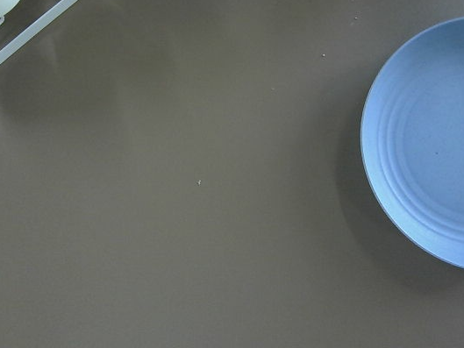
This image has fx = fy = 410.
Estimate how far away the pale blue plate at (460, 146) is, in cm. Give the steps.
True size ≈ 21.1 cm
Opposite edges: (445, 22), (445, 261)
Apparent size = 261 - 22 = 239 px
Distance = focal length × true size / apparent size = 410 × 21.1 / 239 = 36.2 cm
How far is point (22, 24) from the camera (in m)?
0.411
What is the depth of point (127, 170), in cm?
39.1
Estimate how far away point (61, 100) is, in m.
0.402
